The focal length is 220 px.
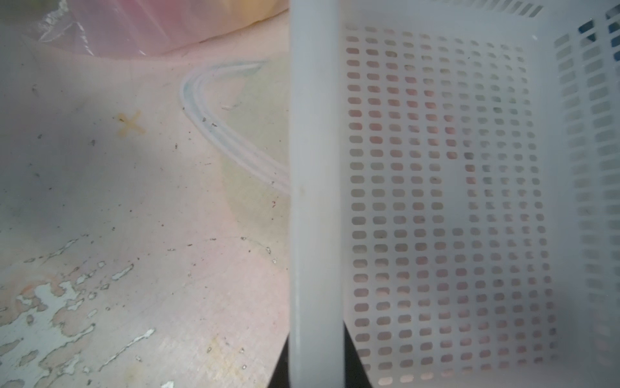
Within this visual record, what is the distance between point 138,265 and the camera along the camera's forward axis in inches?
6.46

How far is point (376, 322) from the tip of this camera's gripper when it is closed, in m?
0.075

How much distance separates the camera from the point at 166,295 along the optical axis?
0.538 ft

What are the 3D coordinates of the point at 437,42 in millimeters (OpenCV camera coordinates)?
(101, -119, 175)

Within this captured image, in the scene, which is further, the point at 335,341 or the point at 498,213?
the point at 498,213

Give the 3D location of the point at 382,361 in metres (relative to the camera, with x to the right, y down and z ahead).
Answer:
(0.048, 0.102, 0.148)

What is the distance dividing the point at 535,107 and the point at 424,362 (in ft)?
0.704

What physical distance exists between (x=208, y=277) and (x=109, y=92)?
159 millimetres

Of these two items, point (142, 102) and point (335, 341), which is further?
point (142, 102)

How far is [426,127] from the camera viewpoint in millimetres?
169

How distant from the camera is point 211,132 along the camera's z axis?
0.587 ft

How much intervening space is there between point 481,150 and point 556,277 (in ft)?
0.371

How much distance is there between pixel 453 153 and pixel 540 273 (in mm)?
114

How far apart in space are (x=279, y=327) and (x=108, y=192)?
16.4 cm

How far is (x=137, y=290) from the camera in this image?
0.163m

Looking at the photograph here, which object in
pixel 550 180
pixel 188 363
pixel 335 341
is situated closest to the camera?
pixel 335 341

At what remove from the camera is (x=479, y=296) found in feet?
0.540

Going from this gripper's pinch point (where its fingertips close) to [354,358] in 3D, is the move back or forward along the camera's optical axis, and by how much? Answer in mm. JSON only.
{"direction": "back", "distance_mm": 26}

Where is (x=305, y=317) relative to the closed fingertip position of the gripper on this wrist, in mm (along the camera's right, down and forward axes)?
(-3, -18, -30)

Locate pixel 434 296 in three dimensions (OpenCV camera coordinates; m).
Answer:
(0.089, 0.065, 0.159)

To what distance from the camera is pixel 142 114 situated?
0.175m

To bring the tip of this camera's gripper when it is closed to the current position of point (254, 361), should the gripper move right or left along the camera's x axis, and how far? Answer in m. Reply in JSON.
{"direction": "left", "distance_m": 0.043}

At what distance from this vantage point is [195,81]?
0.596 feet

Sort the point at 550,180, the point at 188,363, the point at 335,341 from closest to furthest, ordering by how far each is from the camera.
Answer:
the point at 335,341 < the point at 188,363 < the point at 550,180

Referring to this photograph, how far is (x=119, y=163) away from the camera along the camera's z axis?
0.171 meters

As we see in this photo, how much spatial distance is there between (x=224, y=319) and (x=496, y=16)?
0.319m
